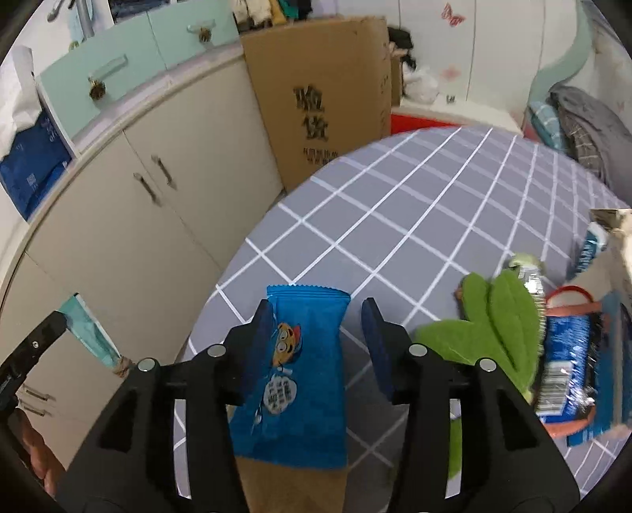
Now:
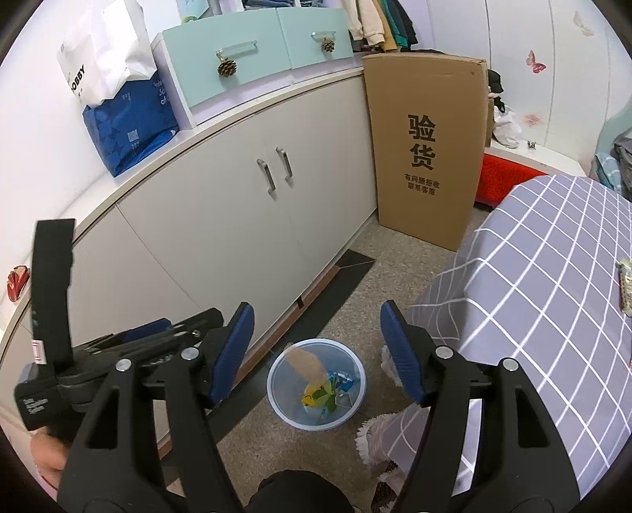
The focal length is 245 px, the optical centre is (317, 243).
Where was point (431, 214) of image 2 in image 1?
hidden
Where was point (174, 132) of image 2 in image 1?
[65, 164]
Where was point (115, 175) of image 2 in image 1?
[26, 219]
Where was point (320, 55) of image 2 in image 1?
[198, 47]
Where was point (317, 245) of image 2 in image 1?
[220, 238]
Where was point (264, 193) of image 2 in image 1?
[148, 204]
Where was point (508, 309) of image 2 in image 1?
hidden
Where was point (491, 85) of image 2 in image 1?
[397, 43]
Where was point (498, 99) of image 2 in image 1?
[407, 56]
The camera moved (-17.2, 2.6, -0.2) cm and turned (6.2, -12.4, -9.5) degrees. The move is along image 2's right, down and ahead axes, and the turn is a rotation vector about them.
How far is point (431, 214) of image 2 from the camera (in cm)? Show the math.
Same point in image 1: hidden, so can't triangulate
Estimated depth ~ 100.1 cm
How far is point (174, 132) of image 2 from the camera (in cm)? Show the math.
Same point in image 1: (65, 164)
Lens distortion: too large to triangulate
Estimated depth ~ 54.3 cm
